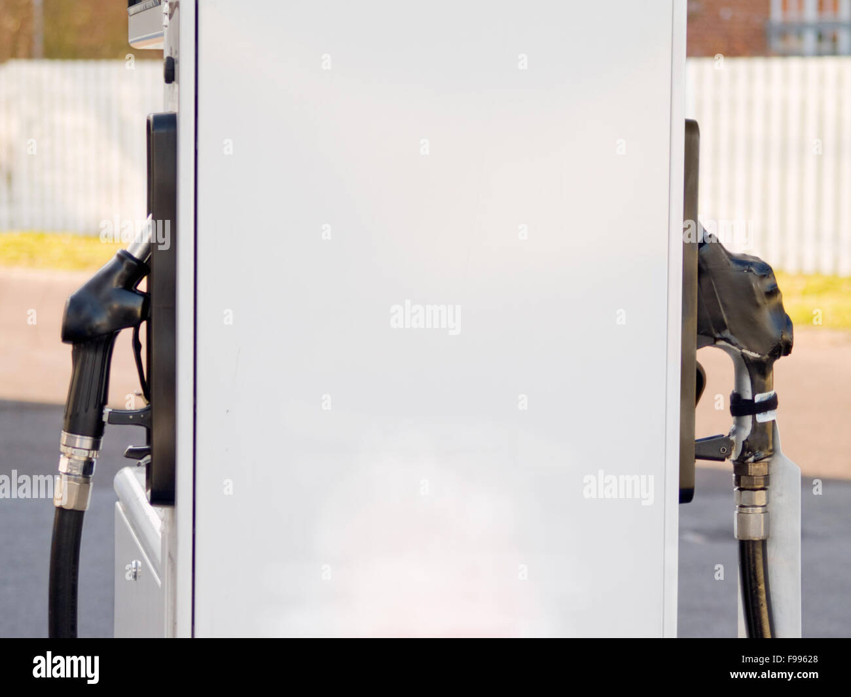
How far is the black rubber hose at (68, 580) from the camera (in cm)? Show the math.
Edges: (68, 510), (61, 638)
True size ~ 13.2 cm
Apparent size = sqrt((68 - 61)**2 + (638 - 510)**2) = 128 px
Focal length ~ 2720 px
Depth = focal length * true size / apparent size = 2720 * 13.2 / 128 = 280.5 cm
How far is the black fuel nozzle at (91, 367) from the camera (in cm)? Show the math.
Edges: (148, 223), (61, 508)
True size ~ 29.3 cm
Apparent size = sqrt((148 - 61)**2 + (508 - 223)**2) = 298 px
Depth = focal length * true size / apparent size = 2720 * 29.3 / 298 = 267.4 cm
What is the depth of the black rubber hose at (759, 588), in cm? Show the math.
Edges: (751, 540), (760, 638)
True size ~ 10.0 cm
Apparent size = sqrt((760 - 751)**2 + (638 - 540)**2) = 98 px
Depth = focal length * true size / apparent size = 2720 * 10.0 / 98 = 277.6 cm
